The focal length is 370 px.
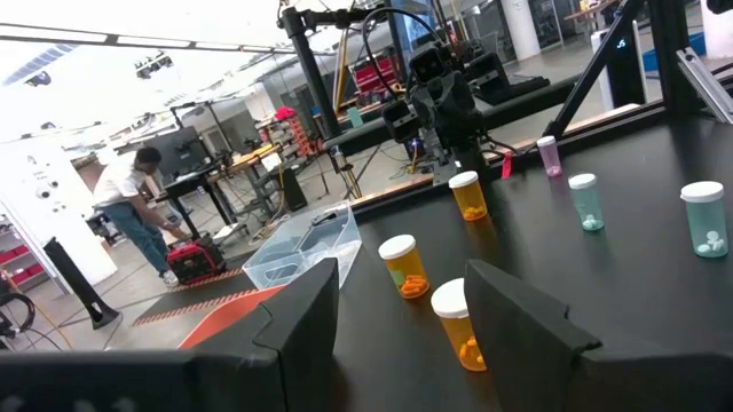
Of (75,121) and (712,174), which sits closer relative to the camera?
(712,174)

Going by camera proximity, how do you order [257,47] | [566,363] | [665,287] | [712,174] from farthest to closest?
[257,47], [712,174], [665,287], [566,363]

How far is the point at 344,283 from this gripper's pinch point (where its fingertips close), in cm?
35.5

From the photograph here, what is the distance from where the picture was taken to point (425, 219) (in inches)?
20.10

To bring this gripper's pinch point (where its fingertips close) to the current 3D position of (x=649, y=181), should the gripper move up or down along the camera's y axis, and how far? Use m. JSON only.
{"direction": "up", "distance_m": 0.047}

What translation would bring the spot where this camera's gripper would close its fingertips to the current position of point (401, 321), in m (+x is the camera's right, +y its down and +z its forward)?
(0.020, 0.086, 0.240)

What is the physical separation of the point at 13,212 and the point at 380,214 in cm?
442.3

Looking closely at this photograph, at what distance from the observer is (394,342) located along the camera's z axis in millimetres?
328

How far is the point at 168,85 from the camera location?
424.7cm

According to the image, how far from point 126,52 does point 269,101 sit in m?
1.581

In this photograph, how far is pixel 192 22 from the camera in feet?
13.013

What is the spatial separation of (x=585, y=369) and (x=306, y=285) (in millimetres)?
56

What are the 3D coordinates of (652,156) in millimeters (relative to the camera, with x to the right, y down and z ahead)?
(315, -59, 409)

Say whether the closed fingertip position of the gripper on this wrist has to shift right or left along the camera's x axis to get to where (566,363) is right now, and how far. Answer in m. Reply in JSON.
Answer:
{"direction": "right", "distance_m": 0.022}

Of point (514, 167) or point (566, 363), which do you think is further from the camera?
point (514, 167)

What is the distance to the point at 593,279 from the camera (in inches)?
11.55

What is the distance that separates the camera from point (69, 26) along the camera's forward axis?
11.450 feet

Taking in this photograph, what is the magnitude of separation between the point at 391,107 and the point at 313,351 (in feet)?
1.679

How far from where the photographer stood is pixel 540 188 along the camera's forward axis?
17.76 inches

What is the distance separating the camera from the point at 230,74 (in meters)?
4.404

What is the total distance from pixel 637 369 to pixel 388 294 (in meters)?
0.355

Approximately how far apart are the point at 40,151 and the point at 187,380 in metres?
5.108

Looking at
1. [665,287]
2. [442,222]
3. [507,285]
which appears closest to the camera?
[507,285]

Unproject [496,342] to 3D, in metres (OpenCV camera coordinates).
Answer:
(0.029, 0.031, 0.085)

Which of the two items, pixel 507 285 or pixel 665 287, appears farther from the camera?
pixel 665 287

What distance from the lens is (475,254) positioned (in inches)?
15.28

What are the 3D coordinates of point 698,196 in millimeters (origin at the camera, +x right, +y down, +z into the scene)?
(241, -10, 270)
